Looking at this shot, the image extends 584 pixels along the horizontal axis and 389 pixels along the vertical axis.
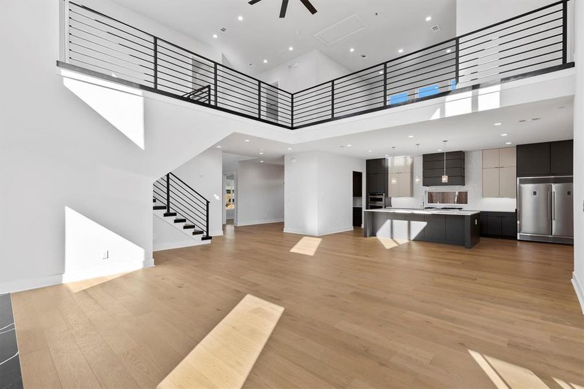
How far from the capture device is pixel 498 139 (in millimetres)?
6910

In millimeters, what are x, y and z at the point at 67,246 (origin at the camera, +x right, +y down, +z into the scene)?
(-3395, 790, 4000)

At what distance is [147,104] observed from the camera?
15.5ft

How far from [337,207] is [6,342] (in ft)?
27.2

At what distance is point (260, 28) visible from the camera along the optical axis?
24.6 feet

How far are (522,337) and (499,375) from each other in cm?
81

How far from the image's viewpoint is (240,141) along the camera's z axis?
23.6 ft

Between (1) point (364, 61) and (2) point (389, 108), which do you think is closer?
(2) point (389, 108)

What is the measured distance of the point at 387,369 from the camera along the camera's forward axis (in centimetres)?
192

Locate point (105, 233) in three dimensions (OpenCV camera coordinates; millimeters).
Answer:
(-3083, 637, 4363)

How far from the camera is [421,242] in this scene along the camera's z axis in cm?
727

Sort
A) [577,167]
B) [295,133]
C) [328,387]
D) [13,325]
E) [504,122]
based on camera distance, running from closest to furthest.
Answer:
[328,387], [13,325], [577,167], [504,122], [295,133]

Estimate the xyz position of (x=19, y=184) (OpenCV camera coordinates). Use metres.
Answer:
(-3.73, -0.14, 3.62)

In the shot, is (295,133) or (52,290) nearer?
(52,290)

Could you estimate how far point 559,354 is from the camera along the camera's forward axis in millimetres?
2129

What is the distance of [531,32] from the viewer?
5.16 m

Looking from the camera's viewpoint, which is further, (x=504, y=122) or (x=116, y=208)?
(x=504, y=122)

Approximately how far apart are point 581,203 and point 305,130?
553cm

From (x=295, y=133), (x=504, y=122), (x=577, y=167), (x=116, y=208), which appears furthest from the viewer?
(x=295, y=133)

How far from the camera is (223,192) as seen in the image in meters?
13.0

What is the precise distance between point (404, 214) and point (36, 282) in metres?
7.94

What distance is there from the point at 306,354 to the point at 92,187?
416cm

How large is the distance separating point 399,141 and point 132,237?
6.69 m
